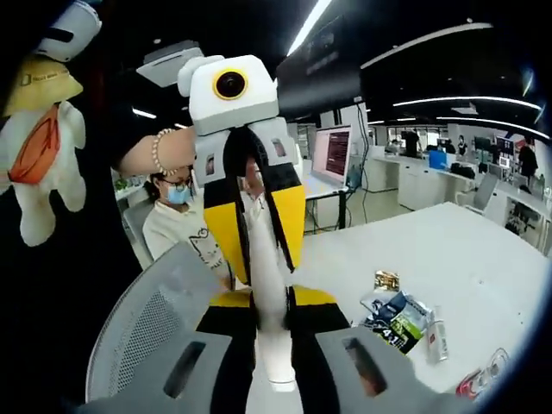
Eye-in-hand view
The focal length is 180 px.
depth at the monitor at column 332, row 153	0.726 meters
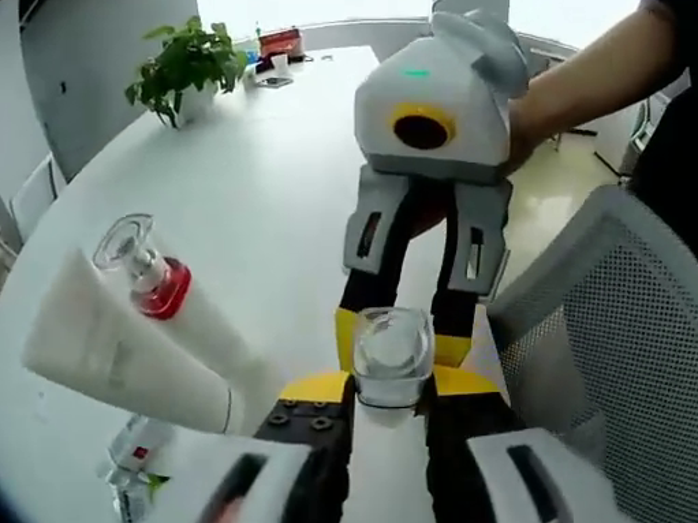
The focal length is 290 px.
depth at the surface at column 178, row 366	0.141 meters
